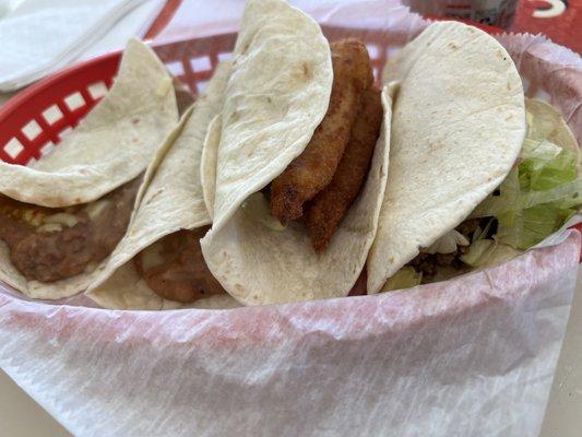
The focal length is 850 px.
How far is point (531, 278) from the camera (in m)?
0.378
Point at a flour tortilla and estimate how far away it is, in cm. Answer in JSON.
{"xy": [446, 138], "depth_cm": 41.6}
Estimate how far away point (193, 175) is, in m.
0.477
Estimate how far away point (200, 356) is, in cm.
37.3
